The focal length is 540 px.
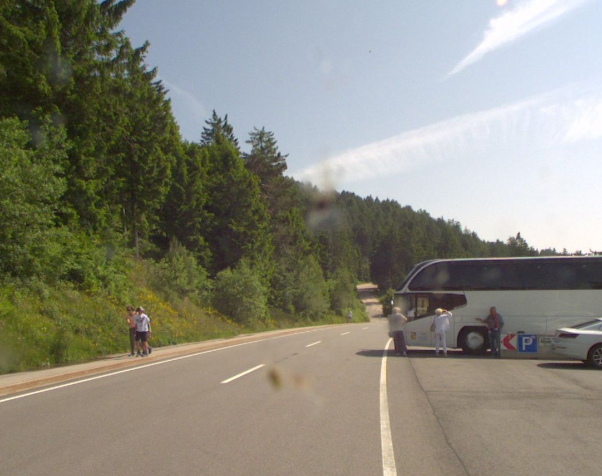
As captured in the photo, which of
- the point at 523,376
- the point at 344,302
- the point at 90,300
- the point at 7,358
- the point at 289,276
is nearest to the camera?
the point at 523,376

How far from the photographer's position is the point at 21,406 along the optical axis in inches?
346

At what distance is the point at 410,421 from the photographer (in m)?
7.11

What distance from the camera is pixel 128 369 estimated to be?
46.7ft

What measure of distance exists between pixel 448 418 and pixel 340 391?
2.79 m

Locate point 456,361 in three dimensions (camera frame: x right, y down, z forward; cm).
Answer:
(468, 370, 1611)

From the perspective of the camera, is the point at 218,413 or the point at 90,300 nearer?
the point at 218,413

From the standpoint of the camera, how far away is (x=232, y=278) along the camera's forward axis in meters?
38.6

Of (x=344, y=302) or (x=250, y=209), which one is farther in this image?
(x=344, y=302)

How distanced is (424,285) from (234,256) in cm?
3477

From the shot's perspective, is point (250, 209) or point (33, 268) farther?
point (250, 209)

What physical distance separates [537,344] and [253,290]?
24.4 m

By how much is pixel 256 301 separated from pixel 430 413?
1324 inches

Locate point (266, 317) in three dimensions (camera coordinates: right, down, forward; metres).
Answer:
(-3.09, 6.96, 46.91)

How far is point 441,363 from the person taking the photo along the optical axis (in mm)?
15271

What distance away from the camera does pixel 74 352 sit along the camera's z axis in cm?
1679

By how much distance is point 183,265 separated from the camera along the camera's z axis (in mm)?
31598

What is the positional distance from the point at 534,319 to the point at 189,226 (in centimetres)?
3025

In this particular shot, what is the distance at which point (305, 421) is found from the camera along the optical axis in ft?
23.7

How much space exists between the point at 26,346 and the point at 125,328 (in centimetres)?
608

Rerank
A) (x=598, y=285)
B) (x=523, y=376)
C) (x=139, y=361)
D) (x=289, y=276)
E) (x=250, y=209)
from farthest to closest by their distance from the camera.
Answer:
1. (x=289, y=276)
2. (x=250, y=209)
3. (x=598, y=285)
4. (x=139, y=361)
5. (x=523, y=376)

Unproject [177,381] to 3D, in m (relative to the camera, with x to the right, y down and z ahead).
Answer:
(-2.75, 3.13, 11.52)

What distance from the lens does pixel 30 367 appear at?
14.5 m
